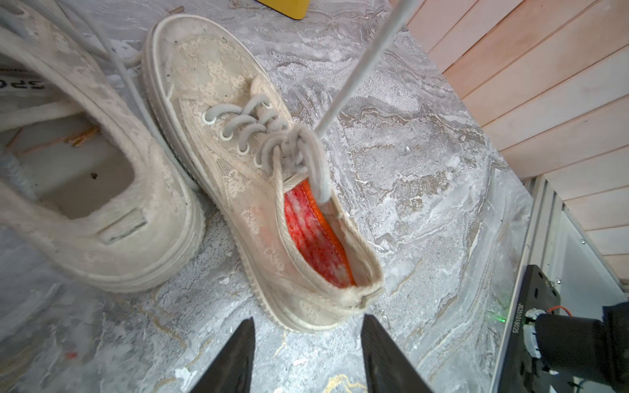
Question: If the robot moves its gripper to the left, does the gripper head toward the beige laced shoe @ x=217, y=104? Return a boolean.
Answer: true

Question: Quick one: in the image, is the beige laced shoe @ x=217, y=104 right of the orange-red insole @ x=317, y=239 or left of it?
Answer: left

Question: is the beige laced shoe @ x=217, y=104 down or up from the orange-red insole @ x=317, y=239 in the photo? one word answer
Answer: up

